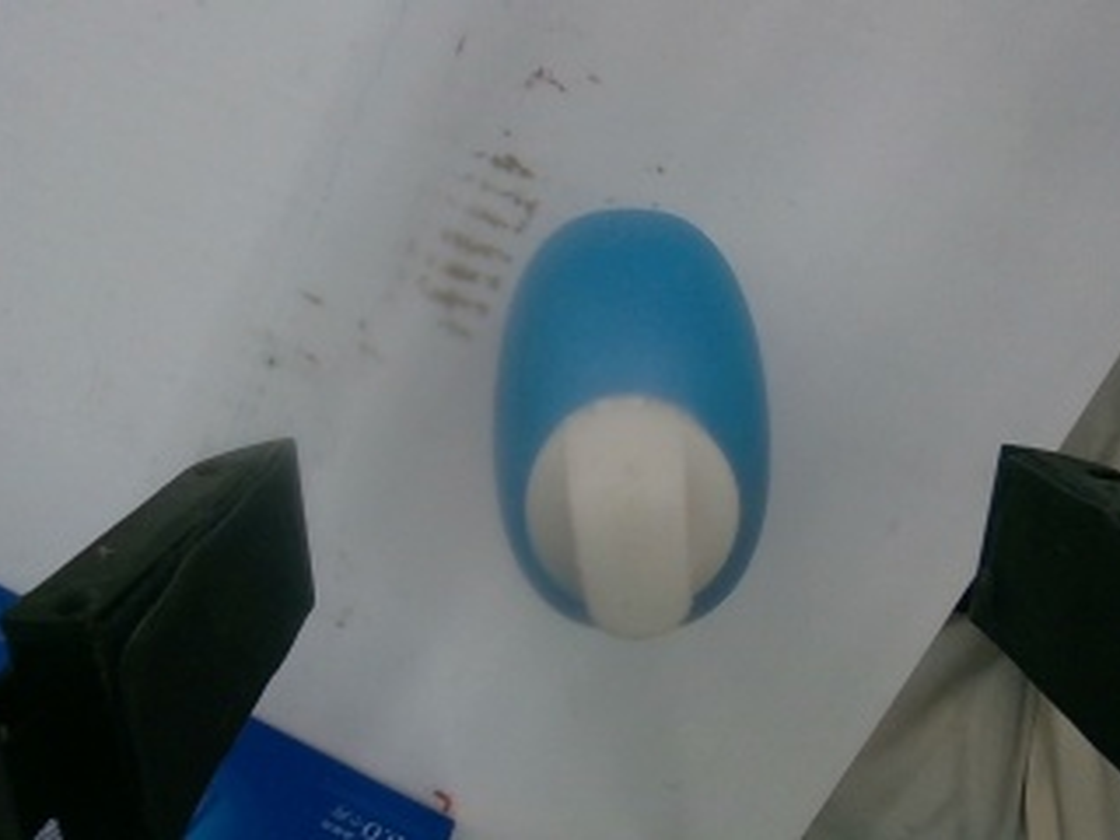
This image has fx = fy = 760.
What's the range from the camera to the white cap? Answer: 0.110 m
How wide must the gripper open to fit around the white cap? Answer: 0.031 m
Estimate depth: the blue bottle. Answer: 0.117 m
